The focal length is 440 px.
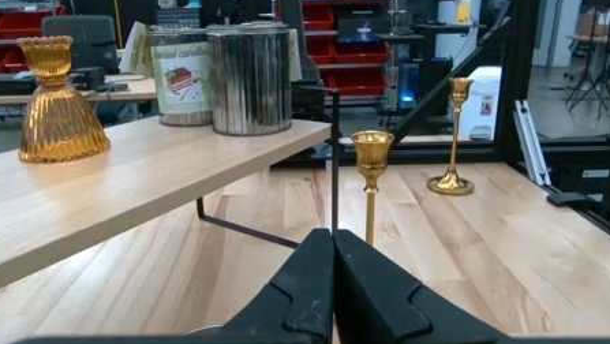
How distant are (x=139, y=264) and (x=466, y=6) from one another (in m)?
3.610

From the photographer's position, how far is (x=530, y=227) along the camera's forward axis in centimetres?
53.9

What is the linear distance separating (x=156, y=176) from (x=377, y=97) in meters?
3.166

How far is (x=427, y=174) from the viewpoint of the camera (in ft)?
2.371

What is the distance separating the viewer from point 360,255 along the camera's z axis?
0.286 feet

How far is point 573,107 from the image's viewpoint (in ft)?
11.703

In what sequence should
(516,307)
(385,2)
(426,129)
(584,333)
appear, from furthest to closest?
(385,2)
(426,129)
(516,307)
(584,333)

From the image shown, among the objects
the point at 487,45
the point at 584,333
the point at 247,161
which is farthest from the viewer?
the point at 487,45

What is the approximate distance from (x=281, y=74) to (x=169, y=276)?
0.231 m

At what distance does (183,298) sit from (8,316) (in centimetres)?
15.4

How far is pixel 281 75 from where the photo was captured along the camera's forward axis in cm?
39.2

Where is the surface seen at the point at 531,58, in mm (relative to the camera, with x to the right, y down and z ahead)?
(361, -182, 712)

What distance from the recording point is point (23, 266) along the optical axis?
0.654 ft

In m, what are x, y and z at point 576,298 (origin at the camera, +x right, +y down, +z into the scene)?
(0.247, 0.115, 0.405)

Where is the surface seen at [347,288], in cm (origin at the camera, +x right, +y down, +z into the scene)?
(0.8, 2.2, 8.4)

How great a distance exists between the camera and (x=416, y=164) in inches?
30.21

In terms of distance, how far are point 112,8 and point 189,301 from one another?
143.77 inches

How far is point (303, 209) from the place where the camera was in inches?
23.61

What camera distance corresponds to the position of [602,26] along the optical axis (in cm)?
365.9

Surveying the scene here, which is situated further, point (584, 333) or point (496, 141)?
point (496, 141)

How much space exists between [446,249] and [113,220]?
36.8 cm

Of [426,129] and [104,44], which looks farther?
[104,44]

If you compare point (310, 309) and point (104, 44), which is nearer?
point (310, 309)
